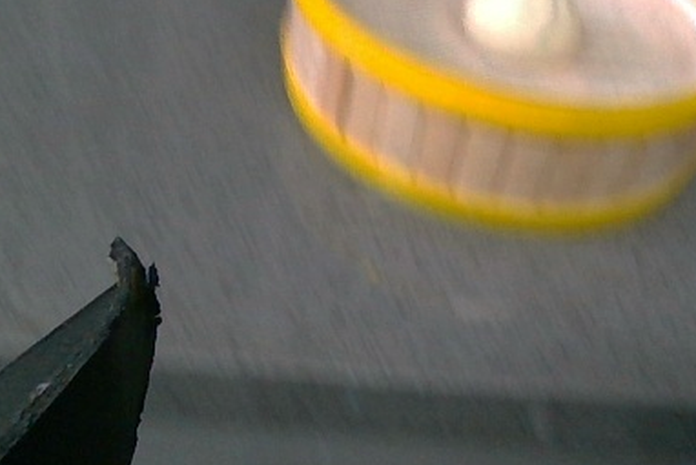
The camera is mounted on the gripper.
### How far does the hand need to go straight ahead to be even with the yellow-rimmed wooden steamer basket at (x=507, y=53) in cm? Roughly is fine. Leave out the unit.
24

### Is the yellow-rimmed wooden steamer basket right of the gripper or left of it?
right

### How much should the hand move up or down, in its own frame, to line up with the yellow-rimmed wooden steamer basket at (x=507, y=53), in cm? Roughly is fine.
down 7

